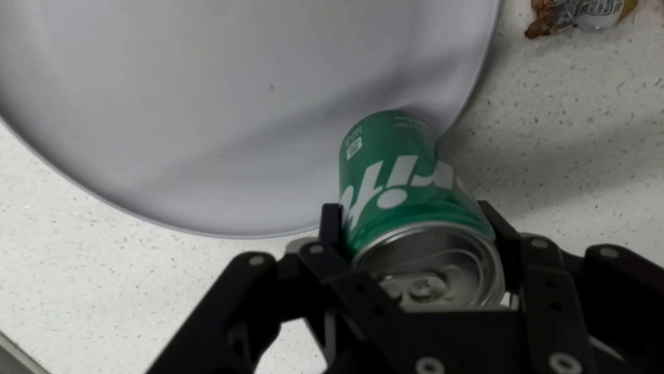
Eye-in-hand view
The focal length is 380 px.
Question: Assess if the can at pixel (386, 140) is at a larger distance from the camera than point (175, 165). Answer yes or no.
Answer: No

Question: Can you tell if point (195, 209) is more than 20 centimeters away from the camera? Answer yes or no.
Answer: Yes

